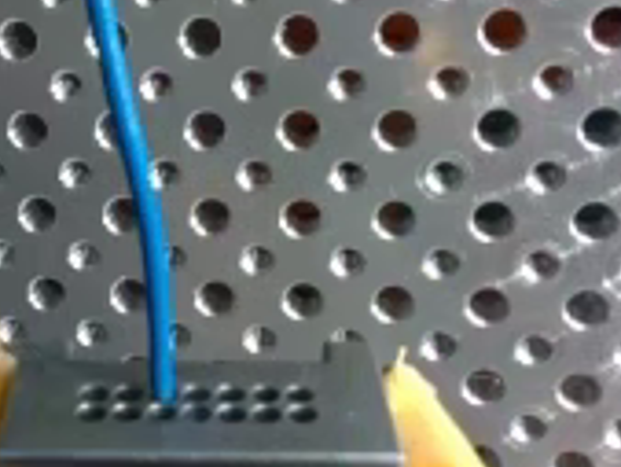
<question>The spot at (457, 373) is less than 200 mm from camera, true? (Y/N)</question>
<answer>N.</answer>
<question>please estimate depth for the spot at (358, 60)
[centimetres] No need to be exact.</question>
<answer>23</answer>
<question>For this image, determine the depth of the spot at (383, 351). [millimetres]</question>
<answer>254</answer>
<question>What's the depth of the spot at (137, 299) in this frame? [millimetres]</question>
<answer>257</answer>
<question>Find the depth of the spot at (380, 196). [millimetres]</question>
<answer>239</answer>
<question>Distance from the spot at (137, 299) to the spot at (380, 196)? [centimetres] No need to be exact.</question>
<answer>6</answer>
